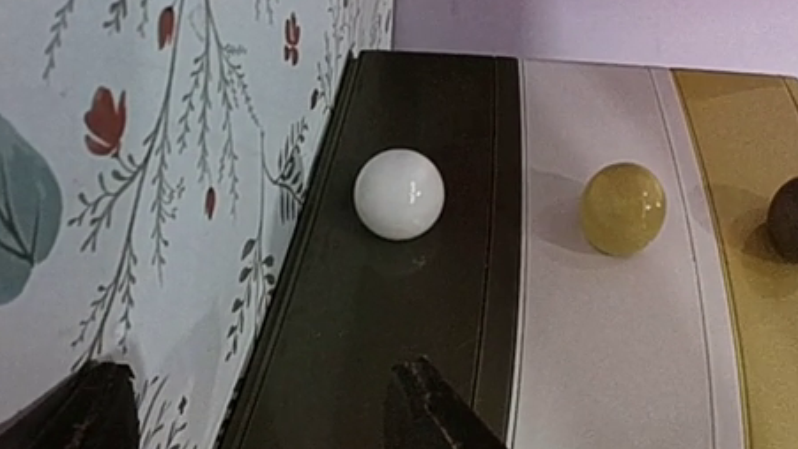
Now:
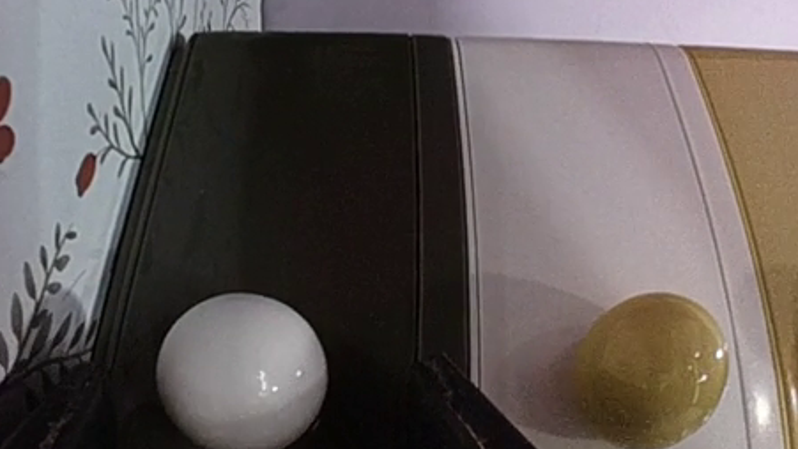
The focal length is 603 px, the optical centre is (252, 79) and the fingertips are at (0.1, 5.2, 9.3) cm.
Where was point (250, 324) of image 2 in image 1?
[406, 159]
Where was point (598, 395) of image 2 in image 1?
[589, 216]
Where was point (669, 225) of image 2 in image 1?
[645, 155]
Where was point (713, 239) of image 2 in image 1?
[675, 165]
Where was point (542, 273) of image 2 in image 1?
[566, 172]
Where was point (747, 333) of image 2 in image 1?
[696, 216]
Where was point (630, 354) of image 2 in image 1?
[605, 189]
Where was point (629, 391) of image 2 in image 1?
[604, 211]
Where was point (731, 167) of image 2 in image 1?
[692, 129]
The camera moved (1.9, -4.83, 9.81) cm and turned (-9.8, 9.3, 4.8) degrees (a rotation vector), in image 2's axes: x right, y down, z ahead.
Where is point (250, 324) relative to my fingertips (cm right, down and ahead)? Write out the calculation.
Same point in image 1: (406, 159)
Lens distortion: small
Without the rotation = (406, 159) rotated by (9.8, -9.3, -4.8) degrees = (306, 46)
Parallax in y = 46 - 324 = -278 px
Pixels from centre = 46 - 79 = -33 px
Depth = (focal length × move down - pixels from centre × move ahead) / parallax = (603 × (-4.83) - (-33) × 9.81) / (-278) = (-2912.49 - (-323.73)) / (-278) = -2588.76 / (-278) = 9.3 cm
Right of the camera ≈ 0.0 cm
Down from the camera ≈ 4.0 cm
Offset = (right, down, depth) - fingertips = (0.0, 4.0, 9.3) - (0.1, 5.2, 9.3) = (-0.1, -1.2, 0.0) cm
Would the fingertips close on that exact spot? maybe
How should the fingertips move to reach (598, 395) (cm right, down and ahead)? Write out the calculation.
Same point in image 1: (589, 216)
Lens distortion: too large to triangulate
Depth by eye ≈ 8.0 cm
Right of the camera ≈ 5.8 cm
Down from the camera ≈ 5.3 cm
Offset = (right, down, depth) - fingertips = (5.8, 5.3, 8.0) - (0.1, 5.2, 9.3) = (5.7, 0.1, -1.3) cm
Would the fingertips close on that exact spot? no
